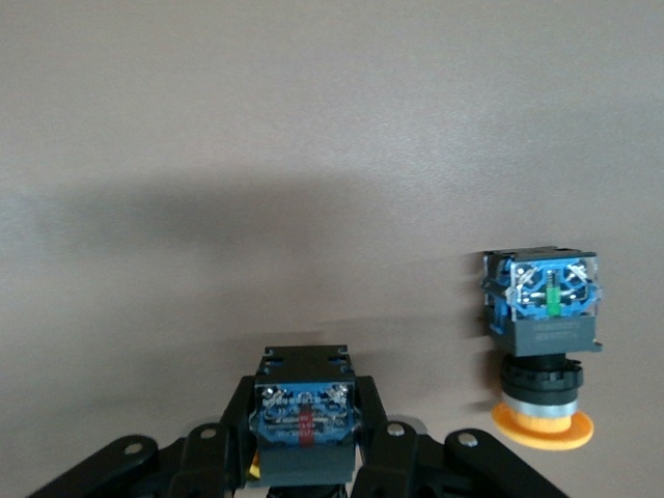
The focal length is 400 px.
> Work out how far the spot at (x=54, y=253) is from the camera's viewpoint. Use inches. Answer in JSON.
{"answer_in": 6.6}
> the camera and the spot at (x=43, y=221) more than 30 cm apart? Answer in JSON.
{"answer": false}
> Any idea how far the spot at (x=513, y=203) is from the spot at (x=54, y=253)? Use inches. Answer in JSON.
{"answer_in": 7.8}
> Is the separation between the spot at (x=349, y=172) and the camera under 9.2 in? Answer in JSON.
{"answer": true}
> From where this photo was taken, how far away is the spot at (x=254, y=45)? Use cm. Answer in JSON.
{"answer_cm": 16.0}
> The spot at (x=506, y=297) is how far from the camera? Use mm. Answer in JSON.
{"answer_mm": 152}
